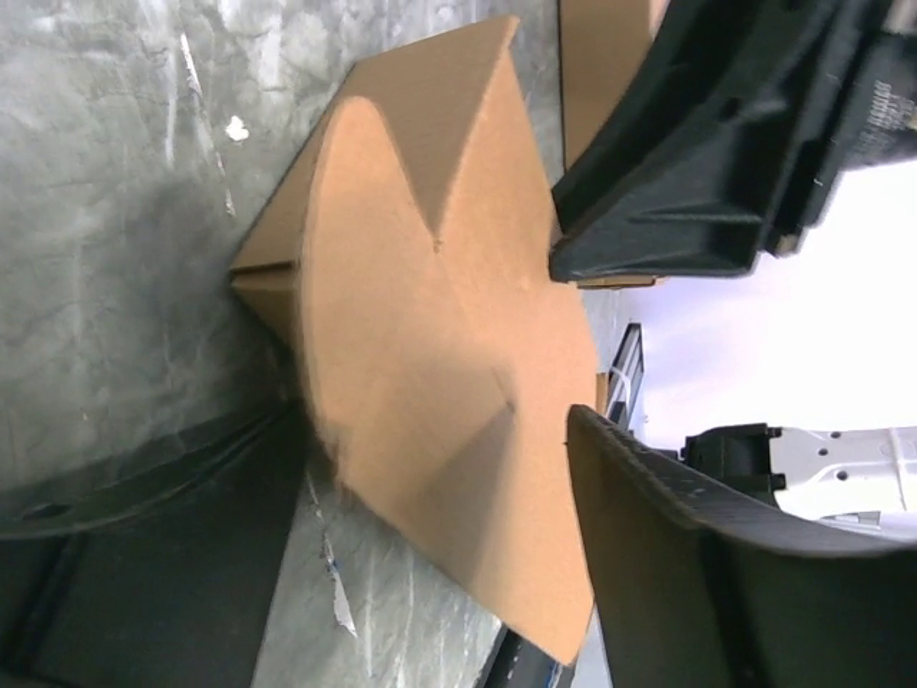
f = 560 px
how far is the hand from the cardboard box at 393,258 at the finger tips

It measures 5.8 cm.

